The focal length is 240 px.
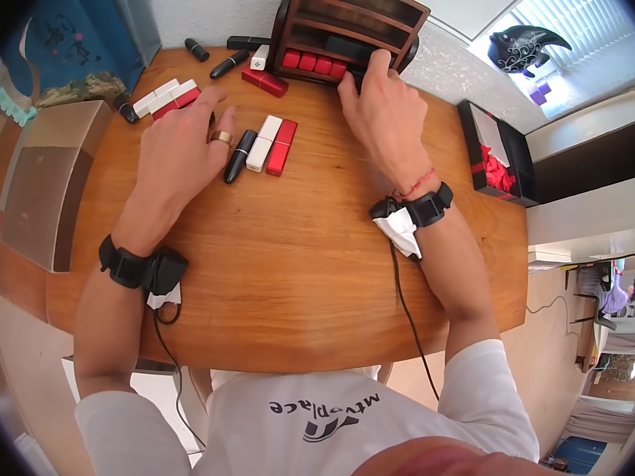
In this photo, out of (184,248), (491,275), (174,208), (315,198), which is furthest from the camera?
(491,275)

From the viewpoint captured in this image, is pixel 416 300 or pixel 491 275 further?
pixel 491 275

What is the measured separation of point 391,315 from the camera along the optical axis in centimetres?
32.0

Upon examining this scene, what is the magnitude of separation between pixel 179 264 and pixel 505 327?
2.009ft

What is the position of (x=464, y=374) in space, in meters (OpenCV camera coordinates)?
(0.167, 0.158, 0.210)

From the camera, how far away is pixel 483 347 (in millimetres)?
216

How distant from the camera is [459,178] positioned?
0.381 m

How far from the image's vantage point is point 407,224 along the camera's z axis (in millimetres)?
283

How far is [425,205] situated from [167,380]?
0.595 metres

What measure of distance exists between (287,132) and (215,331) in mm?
261

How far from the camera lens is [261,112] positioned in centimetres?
30.7

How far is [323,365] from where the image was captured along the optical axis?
11.37 inches

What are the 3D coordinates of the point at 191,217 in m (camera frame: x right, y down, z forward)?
(-0.154, -0.025, 0.268)

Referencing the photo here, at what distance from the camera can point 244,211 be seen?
28.5cm

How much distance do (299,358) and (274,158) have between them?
0.817 feet

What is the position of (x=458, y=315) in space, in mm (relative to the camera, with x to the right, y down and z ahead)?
(191, 106, 279)

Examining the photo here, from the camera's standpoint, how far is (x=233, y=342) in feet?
0.861

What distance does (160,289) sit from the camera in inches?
8.40

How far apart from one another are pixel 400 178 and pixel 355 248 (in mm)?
109

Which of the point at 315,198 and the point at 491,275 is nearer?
the point at 315,198

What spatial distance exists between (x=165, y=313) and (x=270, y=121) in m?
0.270

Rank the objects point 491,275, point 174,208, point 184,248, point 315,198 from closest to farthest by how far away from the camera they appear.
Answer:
point 174,208
point 184,248
point 315,198
point 491,275

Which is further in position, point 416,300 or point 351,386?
point 416,300
